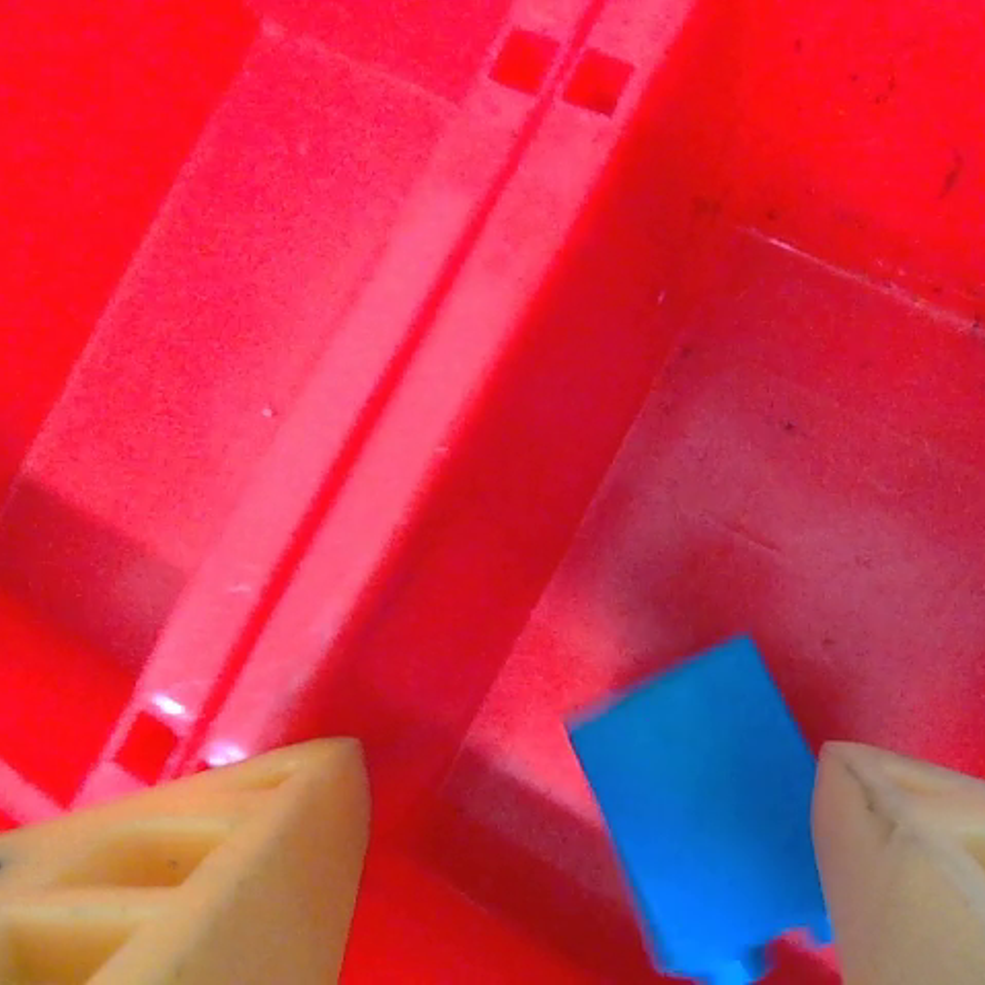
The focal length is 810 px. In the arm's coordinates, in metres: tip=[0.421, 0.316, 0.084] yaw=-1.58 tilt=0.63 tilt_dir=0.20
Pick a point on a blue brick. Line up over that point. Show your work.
Blue brick: at (708, 823)
Where the gripper would land: (619, 739)
Gap right in the image ≈ 0.013 m
Gap up in the image ≈ -0.012 m
Image right, in the arm's axes = (cos(yaw), sin(yaw)) = (cos(-1.58), sin(-1.58)) = (-0.009, -1.000)
Image up, in the arm's axes = (-sin(yaw), cos(yaw)) = (1.000, -0.009)
Move = gap right × image right + gap up × image up = 0.013 × (-0.009, -1.000) + (-0.012) × (1.000, -0.009) = (-0.012, -0.013) m
New position = tip + move = (0.421, 0.316) + (-0.012, -0.013) = (0.409, 0.303) m
Distance to move = √((-0.012)² + (-0.013)²) = 0.018 m
Already lined up (within 0.02 m)? 0.018 < 0.02, so yes
